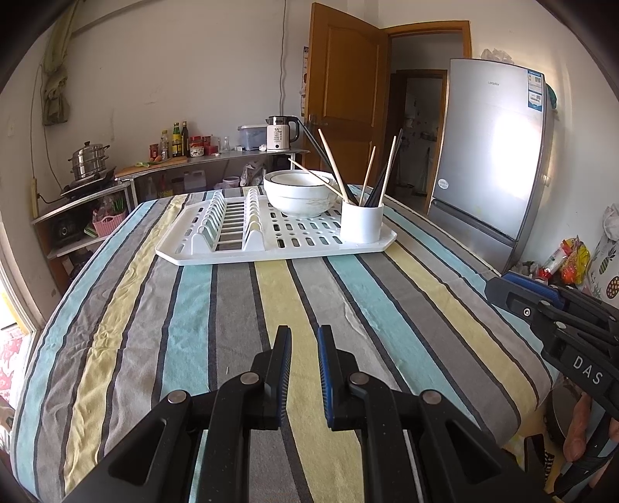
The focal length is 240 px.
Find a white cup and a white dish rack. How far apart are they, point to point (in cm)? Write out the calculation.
White cup: at (362, 222), depth ≈ 35.2 cm
White dish rack: at (220, 229), depth ≈ 39.7 cm
Offset across the image ≈ 23.8 cm
Depth offset = 39.7 − 35.2 = 4.5 cm
Total distance = √(offset across the image² + depth offset²) = √(23.8² + 4.5²) = 24.2 cm
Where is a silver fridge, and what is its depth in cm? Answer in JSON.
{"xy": [501, 215], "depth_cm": 72.6}
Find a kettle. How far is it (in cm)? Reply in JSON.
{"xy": [278, 130], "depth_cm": 126.2}
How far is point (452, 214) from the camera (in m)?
0.951
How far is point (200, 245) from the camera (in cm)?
31.0
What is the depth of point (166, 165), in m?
1.032
